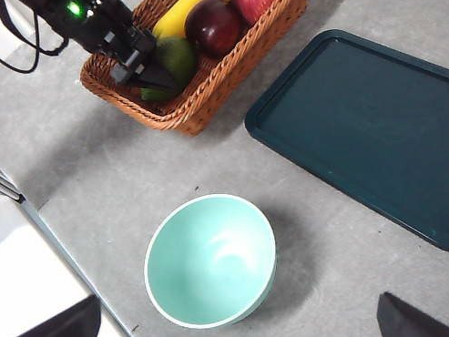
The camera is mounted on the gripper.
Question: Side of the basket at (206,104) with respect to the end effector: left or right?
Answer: left

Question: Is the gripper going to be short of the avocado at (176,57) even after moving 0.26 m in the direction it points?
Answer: yes

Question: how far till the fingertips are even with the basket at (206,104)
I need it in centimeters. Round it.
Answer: 36 cm

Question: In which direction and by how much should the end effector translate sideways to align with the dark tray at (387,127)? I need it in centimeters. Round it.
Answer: right 14 cm

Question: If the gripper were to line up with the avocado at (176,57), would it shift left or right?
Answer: left

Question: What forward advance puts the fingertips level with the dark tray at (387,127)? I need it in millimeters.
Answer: 301 mm

